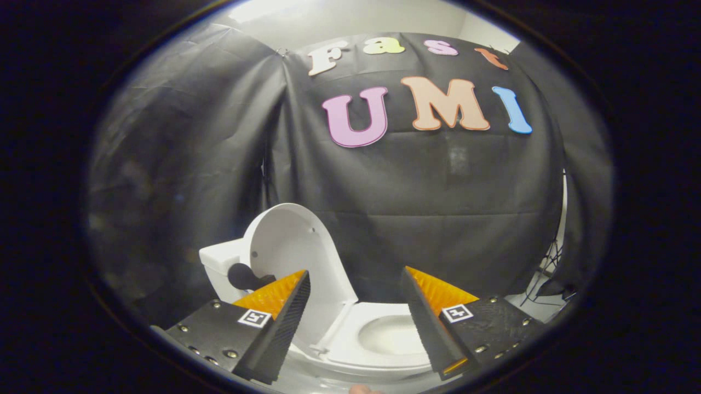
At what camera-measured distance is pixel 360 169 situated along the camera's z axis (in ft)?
2.503

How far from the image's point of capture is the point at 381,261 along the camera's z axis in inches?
29.70

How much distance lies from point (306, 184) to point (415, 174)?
1.641 feet

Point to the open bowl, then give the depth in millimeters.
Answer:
(391, 334), 420 millimeters

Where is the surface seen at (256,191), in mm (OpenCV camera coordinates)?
(-412, -59, 669)

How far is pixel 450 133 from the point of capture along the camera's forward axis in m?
0.615

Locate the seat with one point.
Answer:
(356, 342)

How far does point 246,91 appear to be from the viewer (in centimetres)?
56.0

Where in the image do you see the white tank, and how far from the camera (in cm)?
(219, 262), 21.5 cm

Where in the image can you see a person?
(364, 389)

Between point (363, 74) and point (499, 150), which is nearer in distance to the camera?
point (499, 150)

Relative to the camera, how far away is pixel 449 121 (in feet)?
1.967

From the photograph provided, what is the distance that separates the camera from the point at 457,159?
0.621 m

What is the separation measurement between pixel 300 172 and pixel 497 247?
99.6 centimetres

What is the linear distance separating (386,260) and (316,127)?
80.3 centimetres

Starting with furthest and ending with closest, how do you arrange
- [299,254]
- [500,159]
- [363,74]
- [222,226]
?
[363,74] > [500,159] > [222,226] > [299,254]

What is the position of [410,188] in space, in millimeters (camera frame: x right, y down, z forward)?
(224, -72, 697)

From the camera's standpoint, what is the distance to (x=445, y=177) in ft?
2.119

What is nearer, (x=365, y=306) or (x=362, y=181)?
(x=365, y=306)

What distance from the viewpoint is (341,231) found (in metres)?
0.810

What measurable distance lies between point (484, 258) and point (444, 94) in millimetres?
839
